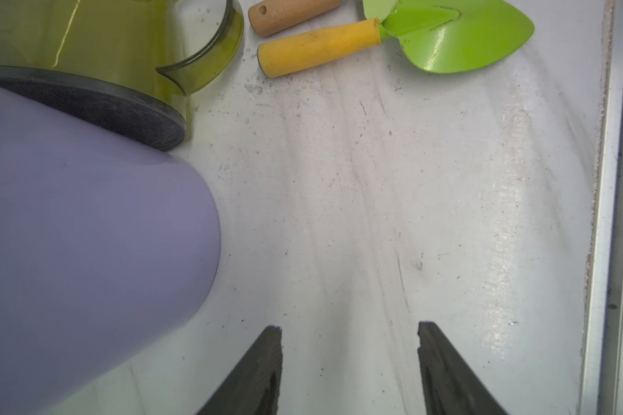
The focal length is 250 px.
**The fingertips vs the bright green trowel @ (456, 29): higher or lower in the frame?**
The fingertips are lower in the frame.

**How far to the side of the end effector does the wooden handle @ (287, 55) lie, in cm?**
About 4 centimeters to the left.

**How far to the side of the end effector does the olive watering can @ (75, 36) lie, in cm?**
About 16 centimeters to the left.

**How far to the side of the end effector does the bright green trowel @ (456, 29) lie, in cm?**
About 8 centimeters to the right.

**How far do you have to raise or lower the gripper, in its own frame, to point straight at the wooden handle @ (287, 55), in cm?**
Move the gripper 9 centimeters up.

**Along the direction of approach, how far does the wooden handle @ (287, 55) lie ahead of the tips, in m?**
Looks like 0.16 meters.

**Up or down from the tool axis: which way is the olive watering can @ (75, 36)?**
It's up in the gripper's frame.

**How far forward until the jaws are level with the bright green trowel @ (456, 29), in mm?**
Approx. 139 millimeters.

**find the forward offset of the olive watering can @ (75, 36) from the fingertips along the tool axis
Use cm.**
11 centimeters from the fingertips.

